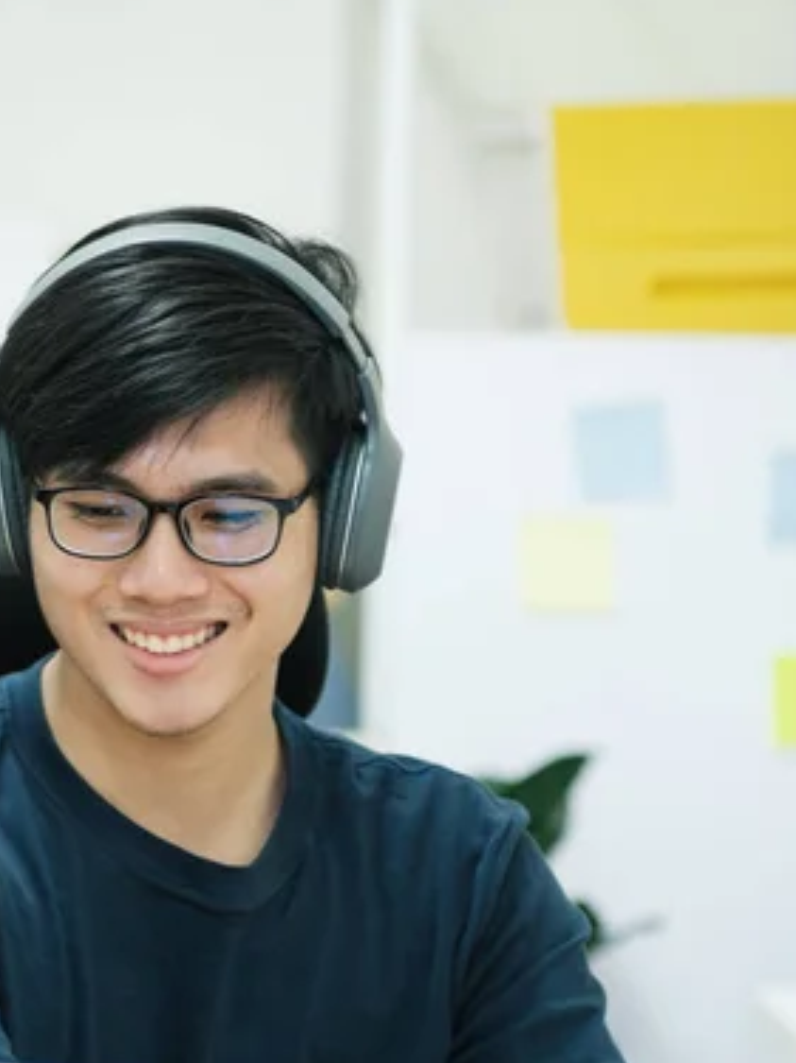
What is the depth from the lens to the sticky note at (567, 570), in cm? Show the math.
Edge pixels: (567, 515), (567, 613)
Physical size across the view ≈ 8.2 cm
Size in the image = 613 − 515 = 98 px
Focal length ≈ 3890 px
Distance = focal length × physical size / size in the image = 3890 × 8.2 / 98 = 325.5 cm
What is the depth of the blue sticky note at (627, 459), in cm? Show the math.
Edge pixels: (623, 402), (622, 503)
Physical size across the view ≈ 8.4 cm
Size in the image = √((623 − 622)² + (503 − 402)²) = 101 px
Distance = focal length × physical size / size in the image = 3890 × 8.4 / 101 = 323.5 cm
